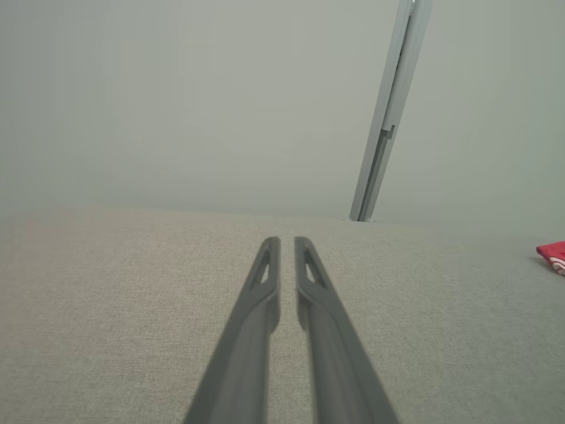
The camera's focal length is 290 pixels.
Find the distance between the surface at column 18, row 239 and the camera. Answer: 34.3cm from the camera.
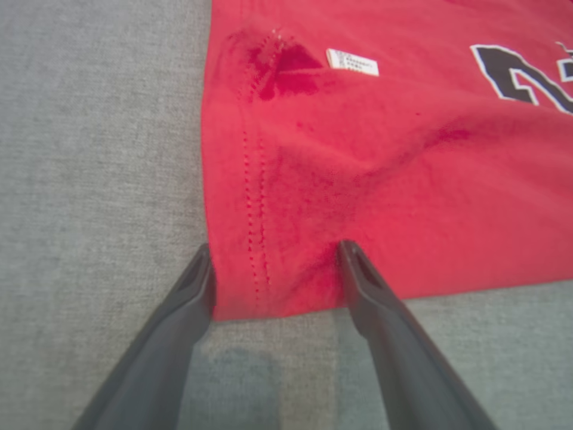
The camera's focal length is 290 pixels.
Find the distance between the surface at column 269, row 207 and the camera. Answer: 9.5cm from the camera.
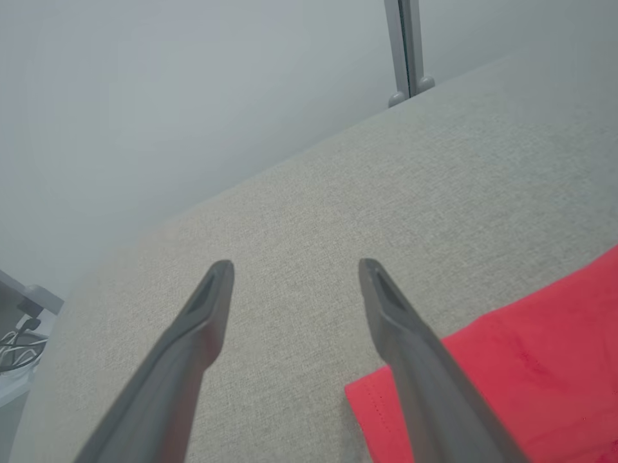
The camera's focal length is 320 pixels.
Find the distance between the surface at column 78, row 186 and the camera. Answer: 59.9cm from the camera.
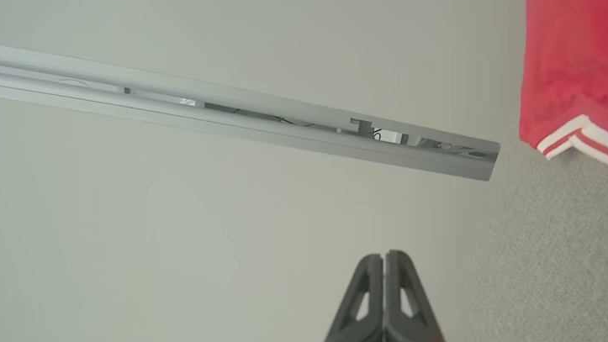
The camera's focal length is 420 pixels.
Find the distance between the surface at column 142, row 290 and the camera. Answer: 82.2cm from the camera.
